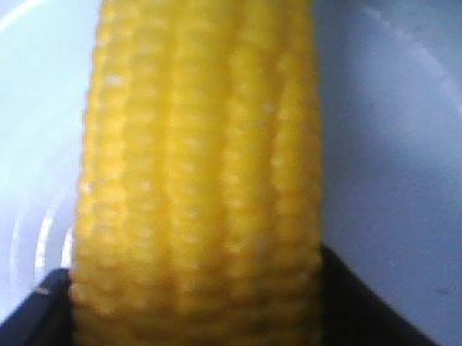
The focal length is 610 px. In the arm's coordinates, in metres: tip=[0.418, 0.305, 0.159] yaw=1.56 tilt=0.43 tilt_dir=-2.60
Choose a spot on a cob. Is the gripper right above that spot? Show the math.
Cob: at (196, 267)
Spot straight below the gripper: (201, 311)
Offset right in the image: about 0.005 m
Offset up in the image: about 0.013 m
Image right, in the arm's axes = (cos(yaw), sin(yaw)) = (cos(1.56), sin(1.56)) = (0.011, 1.000)
Image up, in the arm's axes = (-sin(yaw), cos(yaw)) = (-1.000, 0.011)
Move = offset right * image right + offset up * image up = 0.005 * (0.011, 1.000) + 0.013 * (-1.000, 0.011) = (-0.013, 0.005) m
Target = tip + move = (0.418, 0.305) + (-0.013, 0.005) = (0.405, 0.310) m
Length of the move = sqrt((-0.013)^2 + 0.005^2) = 0.014 m
Lined up (within 0.02 m)? 0.014 < 0.02, so yes
